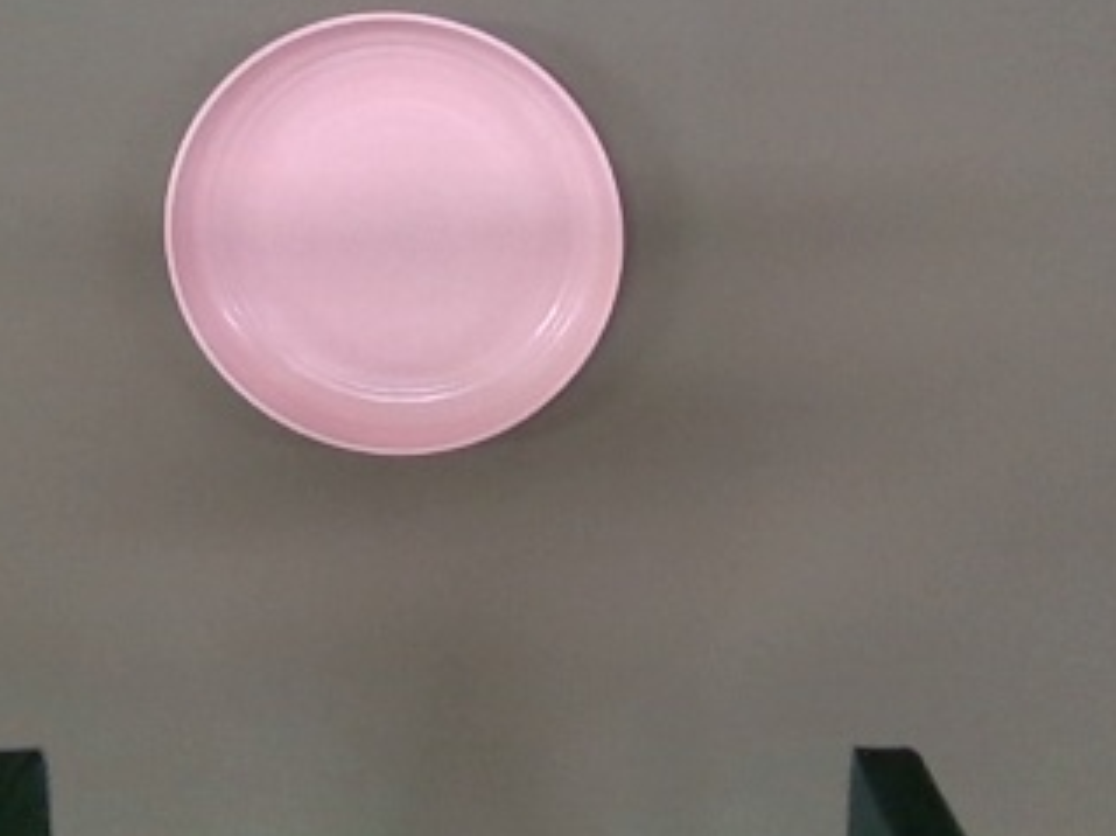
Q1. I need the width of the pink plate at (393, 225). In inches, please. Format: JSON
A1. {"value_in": 7.7}

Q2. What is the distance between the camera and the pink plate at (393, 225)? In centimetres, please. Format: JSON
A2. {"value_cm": 60.5}

